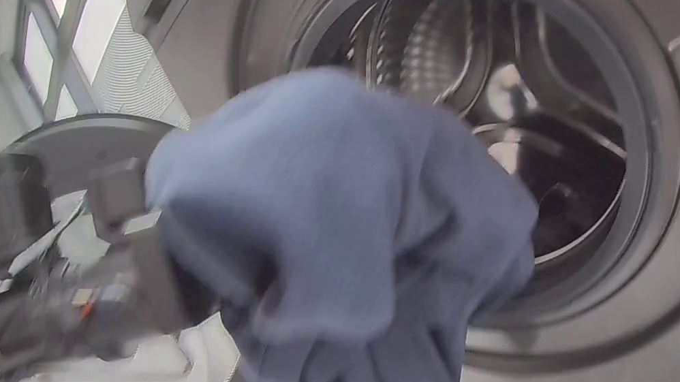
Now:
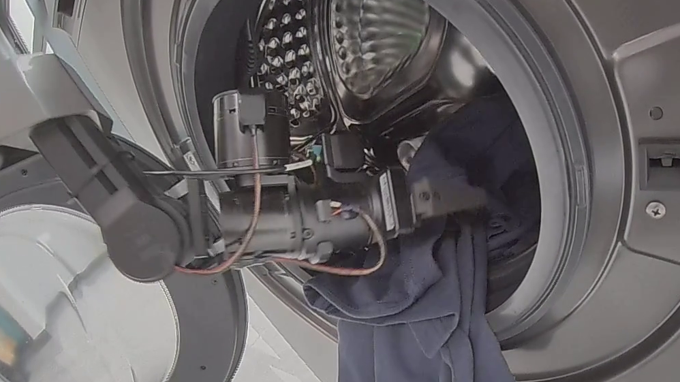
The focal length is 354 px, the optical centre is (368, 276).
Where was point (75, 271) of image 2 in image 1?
hidden
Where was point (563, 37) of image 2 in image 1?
[636, 34]
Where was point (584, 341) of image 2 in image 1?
[661, 284]
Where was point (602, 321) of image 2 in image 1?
[675, 259]
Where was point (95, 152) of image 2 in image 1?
moved
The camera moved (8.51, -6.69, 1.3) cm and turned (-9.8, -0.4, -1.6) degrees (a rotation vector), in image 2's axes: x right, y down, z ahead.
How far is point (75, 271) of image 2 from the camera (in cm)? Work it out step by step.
Same point in image 1: hidden, so can't triangulate
Estimated depth ≈ 30.1 cm
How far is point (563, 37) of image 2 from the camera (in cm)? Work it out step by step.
Same point in image 1: (636, 34)
Lens distortion: too large to triangulate
Estimated depth ≈ 10.6 cm
